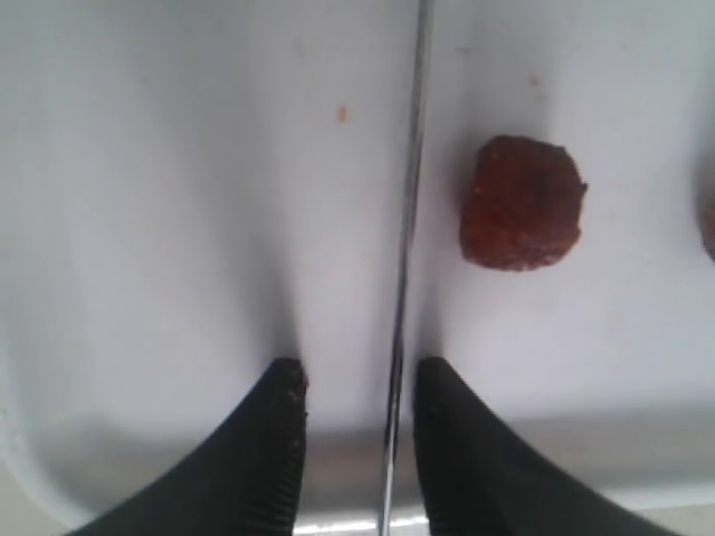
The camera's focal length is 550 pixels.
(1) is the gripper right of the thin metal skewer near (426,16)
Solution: No
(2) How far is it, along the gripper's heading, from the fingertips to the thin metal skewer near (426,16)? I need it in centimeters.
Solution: Close to 1.2 cm.
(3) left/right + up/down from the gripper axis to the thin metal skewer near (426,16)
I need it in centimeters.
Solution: Shift 1.2 cm to the right and 7.8 cm up.
